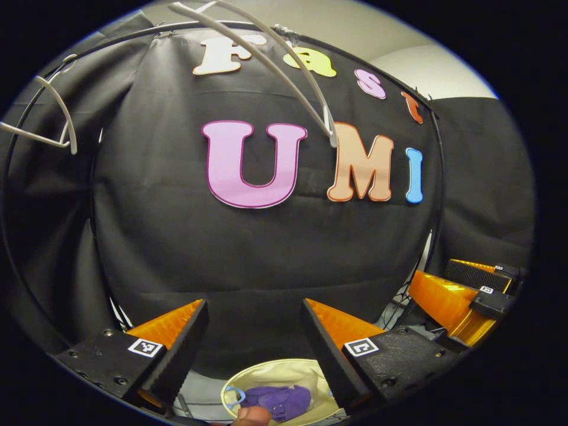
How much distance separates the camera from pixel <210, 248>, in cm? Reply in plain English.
The depth of pixel <210, 248> is 48.9 centimeters.

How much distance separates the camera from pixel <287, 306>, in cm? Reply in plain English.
The depth of pixel <287, 306> is 60.5 centimeters.

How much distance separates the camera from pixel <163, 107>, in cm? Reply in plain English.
The depth of pixel <163, 107> is 38.8 centimeters.

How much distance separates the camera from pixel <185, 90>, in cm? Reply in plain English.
The depth of pixel <185, 90> is 40.7 centimeters.

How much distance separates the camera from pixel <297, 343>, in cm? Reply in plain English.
The depth of pixel <297, 343> is 69.0 centimeters.

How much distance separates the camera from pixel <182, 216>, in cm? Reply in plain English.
The depth of pixel <182, 216> is 45.0 centimeters.

